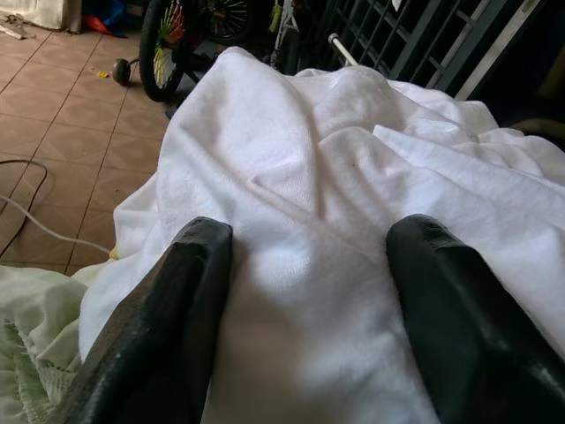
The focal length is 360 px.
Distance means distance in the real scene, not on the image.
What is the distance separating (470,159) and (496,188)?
0.015 meters

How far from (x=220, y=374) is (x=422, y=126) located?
138mm

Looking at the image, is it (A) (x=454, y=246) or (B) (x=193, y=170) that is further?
(B) (x=193, y=170)

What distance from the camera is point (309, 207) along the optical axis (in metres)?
0.098

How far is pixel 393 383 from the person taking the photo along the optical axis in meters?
0.075

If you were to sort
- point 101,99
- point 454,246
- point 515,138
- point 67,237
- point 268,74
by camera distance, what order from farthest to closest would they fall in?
point 101,99 > point 67,237 > point 515,138 > point 268,74 > point 454,246

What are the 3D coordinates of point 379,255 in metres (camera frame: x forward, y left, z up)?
(0.098, -0.026, -0.013)

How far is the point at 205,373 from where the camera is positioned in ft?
0.243

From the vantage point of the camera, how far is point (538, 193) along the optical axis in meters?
0.112

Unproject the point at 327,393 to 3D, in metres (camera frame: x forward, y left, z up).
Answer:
(0.076, -0.009, -0.040)

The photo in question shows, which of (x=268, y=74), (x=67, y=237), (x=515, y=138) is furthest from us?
(x=67, y=237)

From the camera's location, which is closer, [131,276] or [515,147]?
[131,276]

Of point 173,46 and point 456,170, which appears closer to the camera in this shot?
point 456,170

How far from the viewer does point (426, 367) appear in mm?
75

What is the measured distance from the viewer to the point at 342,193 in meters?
0.111

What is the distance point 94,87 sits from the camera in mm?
1268

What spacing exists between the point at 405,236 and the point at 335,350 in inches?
1.29

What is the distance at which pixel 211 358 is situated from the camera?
0.078 metres

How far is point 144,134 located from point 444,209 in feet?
3.977

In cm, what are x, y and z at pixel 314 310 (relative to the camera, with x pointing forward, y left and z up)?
(8.3, -0.7, -2.4)

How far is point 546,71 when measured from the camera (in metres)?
1.127

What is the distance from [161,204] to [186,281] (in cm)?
6.0

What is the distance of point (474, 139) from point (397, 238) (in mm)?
96
